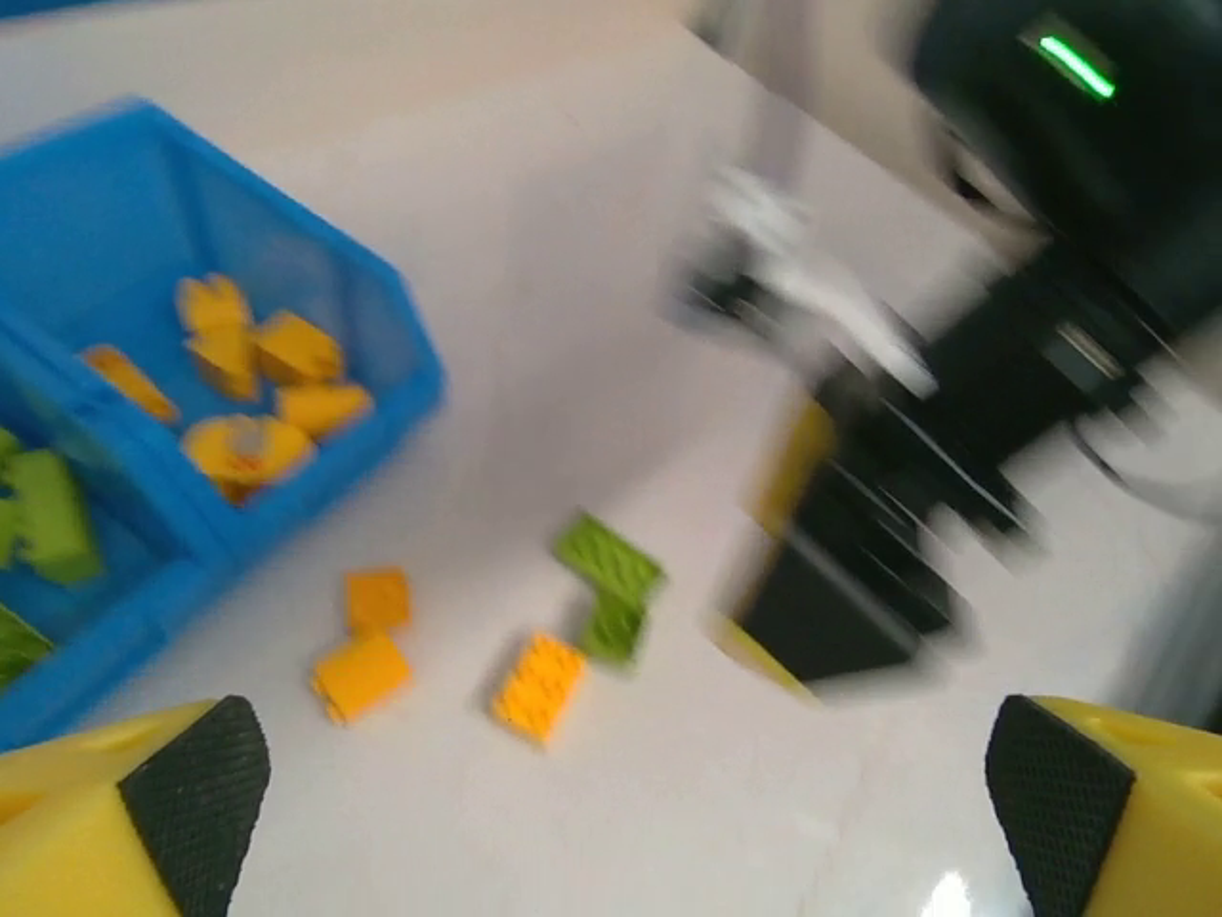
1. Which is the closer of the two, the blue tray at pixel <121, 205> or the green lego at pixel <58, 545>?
The green lego is nearer the lens.
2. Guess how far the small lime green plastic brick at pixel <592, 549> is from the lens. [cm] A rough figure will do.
Around 44 centimetres.
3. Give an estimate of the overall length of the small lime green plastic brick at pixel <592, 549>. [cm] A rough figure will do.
It measures roughly 6 centimetres.
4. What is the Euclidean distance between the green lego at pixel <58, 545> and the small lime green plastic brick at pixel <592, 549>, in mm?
Roughly 270 millimetres.
